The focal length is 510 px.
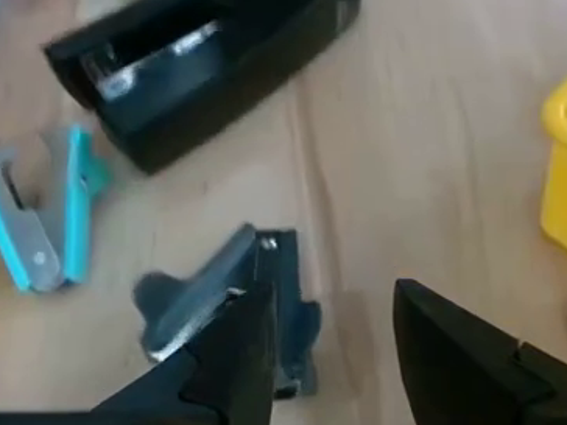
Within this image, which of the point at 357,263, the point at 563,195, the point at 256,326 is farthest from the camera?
the point at 357,263

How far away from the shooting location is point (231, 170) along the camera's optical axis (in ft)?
0.613

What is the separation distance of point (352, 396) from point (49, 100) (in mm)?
169

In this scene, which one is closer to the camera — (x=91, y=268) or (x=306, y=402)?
(x=306, y=402)

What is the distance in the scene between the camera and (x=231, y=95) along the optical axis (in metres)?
0.184

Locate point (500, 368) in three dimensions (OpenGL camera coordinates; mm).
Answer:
(29, -21, -67)

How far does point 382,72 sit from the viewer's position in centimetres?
20.1

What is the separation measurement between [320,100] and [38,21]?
142mm

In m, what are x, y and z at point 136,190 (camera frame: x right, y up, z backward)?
(-0.054, 0.008, -0.188)

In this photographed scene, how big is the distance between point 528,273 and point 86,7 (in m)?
0.221

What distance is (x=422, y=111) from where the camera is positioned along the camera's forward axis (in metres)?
0.190

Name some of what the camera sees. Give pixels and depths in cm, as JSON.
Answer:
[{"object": "dark staple remover", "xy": [195, 299], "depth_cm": 14.2}]

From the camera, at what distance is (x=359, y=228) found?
0.556 ft

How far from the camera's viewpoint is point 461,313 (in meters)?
0.087

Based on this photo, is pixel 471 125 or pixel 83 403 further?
pixel 471 125

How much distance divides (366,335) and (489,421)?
0.288ft

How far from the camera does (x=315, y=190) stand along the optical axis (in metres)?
0.179

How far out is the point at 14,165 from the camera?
0.183 metres
